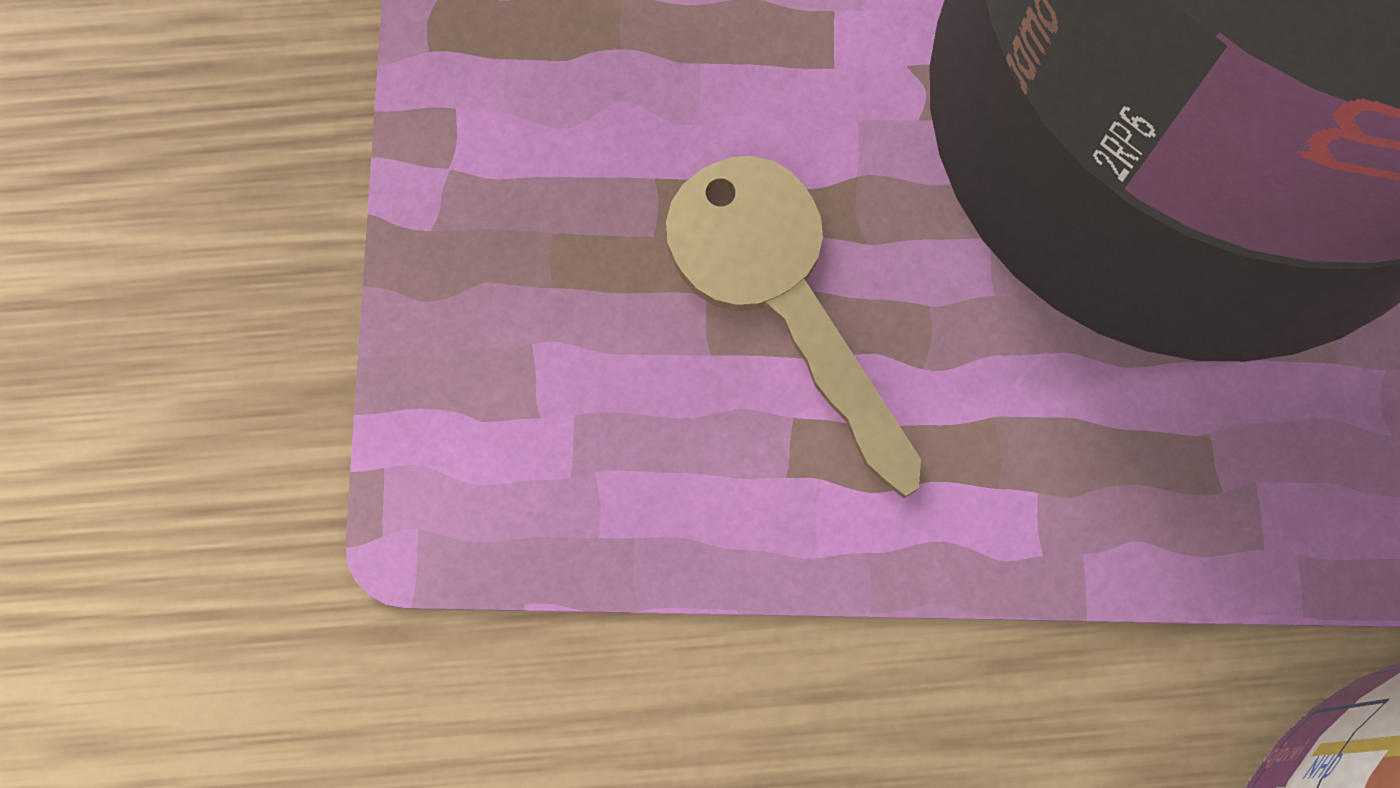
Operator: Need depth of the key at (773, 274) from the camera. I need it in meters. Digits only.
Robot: 0.224
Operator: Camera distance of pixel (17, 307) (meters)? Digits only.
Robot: 0.225
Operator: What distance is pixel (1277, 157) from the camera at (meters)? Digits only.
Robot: 0.162
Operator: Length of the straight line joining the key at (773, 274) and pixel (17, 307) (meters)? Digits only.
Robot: 0.100
